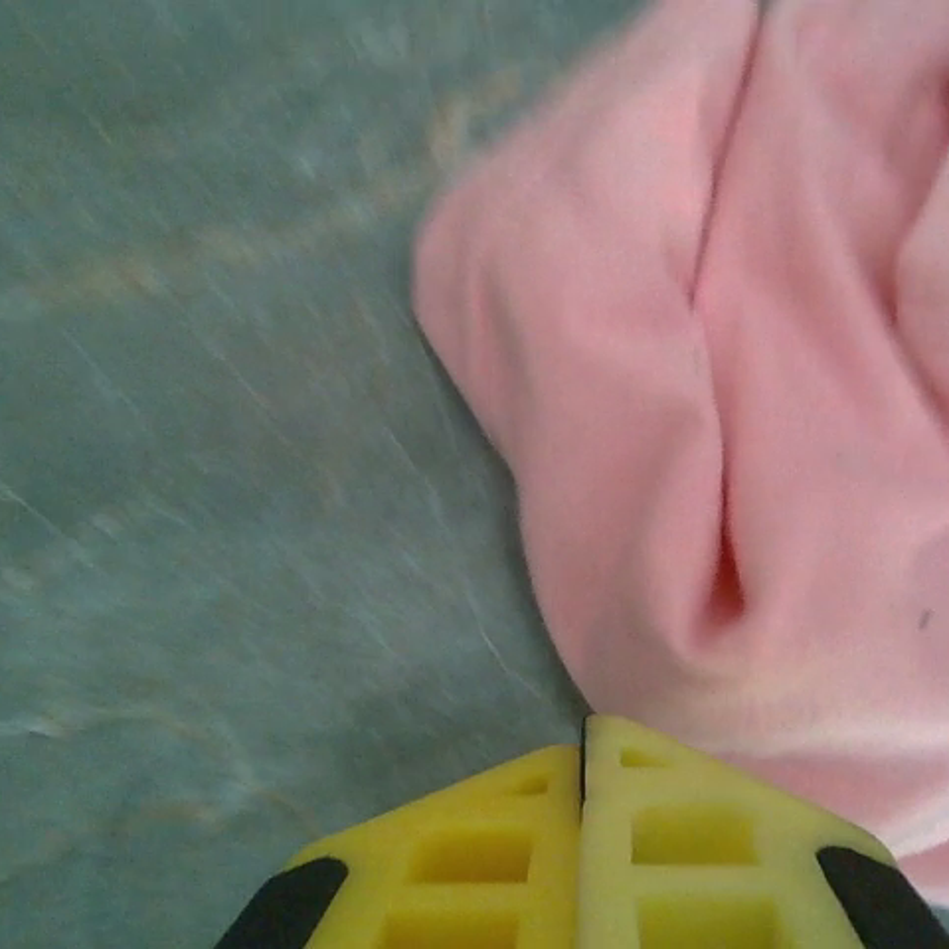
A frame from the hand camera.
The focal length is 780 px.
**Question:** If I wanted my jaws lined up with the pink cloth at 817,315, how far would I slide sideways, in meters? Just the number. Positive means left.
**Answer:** -0.043

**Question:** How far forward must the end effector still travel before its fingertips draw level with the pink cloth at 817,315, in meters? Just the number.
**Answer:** 0.075

